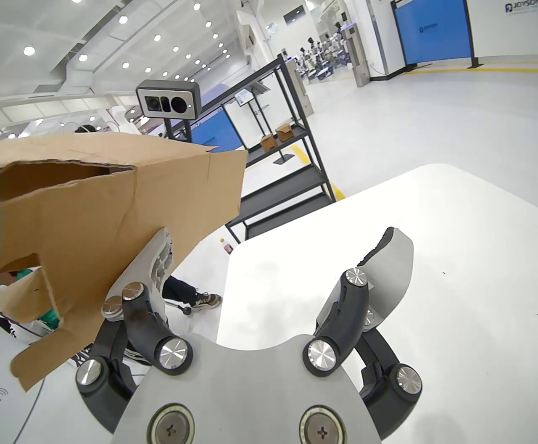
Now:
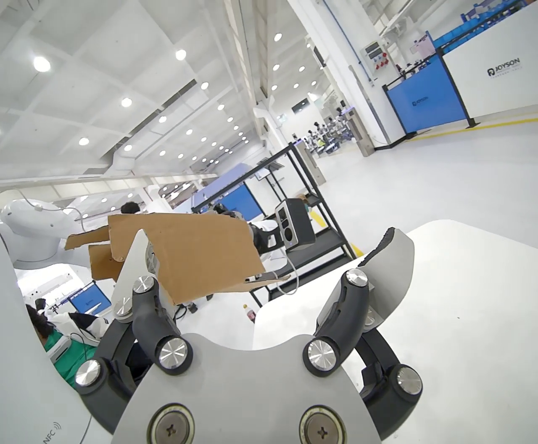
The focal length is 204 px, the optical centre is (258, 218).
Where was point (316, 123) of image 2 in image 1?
[310, 40]
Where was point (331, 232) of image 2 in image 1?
[314, 169]
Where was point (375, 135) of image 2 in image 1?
[374, 62]
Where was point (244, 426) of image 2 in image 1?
on the gripper
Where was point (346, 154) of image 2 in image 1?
[339, 83]
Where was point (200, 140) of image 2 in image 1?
[172, 50]
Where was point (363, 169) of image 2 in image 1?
[356, 101]
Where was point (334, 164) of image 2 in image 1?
[325, 93]
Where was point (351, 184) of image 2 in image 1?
[341, 119]
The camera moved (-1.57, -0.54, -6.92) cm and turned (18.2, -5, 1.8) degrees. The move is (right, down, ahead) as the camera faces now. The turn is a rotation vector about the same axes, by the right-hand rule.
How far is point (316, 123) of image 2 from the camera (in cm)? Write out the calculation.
In image 1: (310, 40)
Lens distortion: too large to triangulate
Estimated depth ≈ 528.2 cm
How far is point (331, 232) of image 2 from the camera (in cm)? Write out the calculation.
In image 1: (314, 169)
Lens distortion: small
Corrected for the turn = (314, 169) rotated by (-18.2, 5, -1.8) degrees = (331, 232)
Parallax in x = 331 - 331 = 0 px, too small to triangulate
Estimated depth ≈ 154.3 cm
